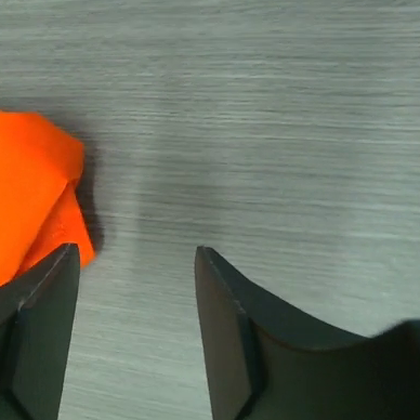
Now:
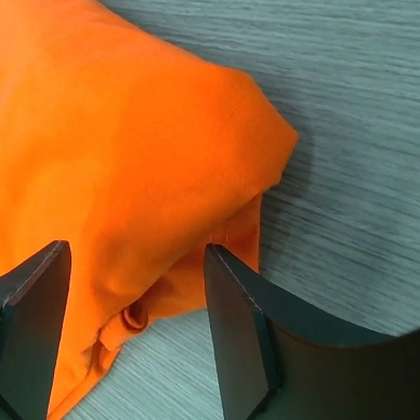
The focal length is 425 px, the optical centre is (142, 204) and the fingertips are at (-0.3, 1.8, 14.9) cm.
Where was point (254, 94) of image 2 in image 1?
[47, 126]
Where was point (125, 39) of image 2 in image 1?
out of view
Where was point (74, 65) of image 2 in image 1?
out of view
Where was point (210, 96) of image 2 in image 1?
[17, 134]
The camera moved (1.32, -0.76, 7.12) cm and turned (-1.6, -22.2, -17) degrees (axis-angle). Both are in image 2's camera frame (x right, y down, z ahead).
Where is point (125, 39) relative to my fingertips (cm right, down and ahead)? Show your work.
Same point in image 1: out of view, so can't triangulate
Depth by eye ~ 16.8 cm
Right of the camera = (x - centre x) * depth / focal length = (125 - 142) * 16.8 / 425 = -0.7 cm
Down from the camera = (y - centre y) * depth / focal length = (39 - 204) * 16.8 / 425 = -6.5 cm
From the fingertips = (right, down, depth) - fingertips = (-0.7, -6.5, 16.8) - (-0.3, 1.8, 14.9) = (-0.4, -8.3, 1.9) cm
Between the fingers? no
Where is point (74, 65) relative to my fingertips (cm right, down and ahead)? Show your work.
Same point in image 1: out of view, so can't triangulate
Depth by eye ~ 16.7 cm
Right of the camera = (x - centre x) * depth / focal length = (74 - 142) * 16.7 / 425 = -2.7 cm
Down from the camera = (y - centre y) * depth / focal length = (65 - 204) * 16.7 / 425 = -5.5 cm
From the fingertips = (right, down, depth) - fingertips = (-2.7, -5.5, 16.7) - (-0.3, 1.8, 14.9) = (-2.4, -7.3, 1.8) cm
Between the fingers? no
